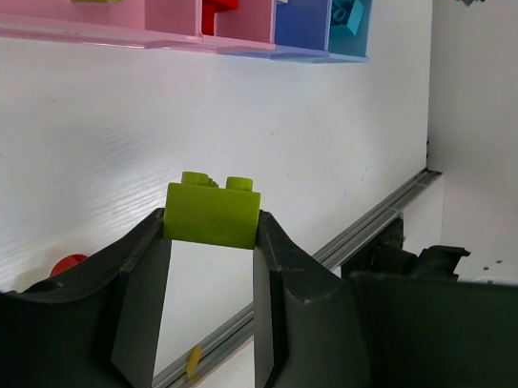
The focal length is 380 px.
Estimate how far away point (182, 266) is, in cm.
37.8
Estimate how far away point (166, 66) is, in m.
0.32
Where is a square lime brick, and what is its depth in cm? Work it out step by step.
Position in the image: (208, 214)
Edges: (166, 204), (258, 215)
Apparent size = sqrt((258 - 166)**2 + (215 - 204)**2) = 93 px
Actual size ~ 3.2 cm
Distance = focal length * actual size / apparent size = 380 * 3.2 / 93 = 13.1 cm
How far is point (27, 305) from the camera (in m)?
0.04
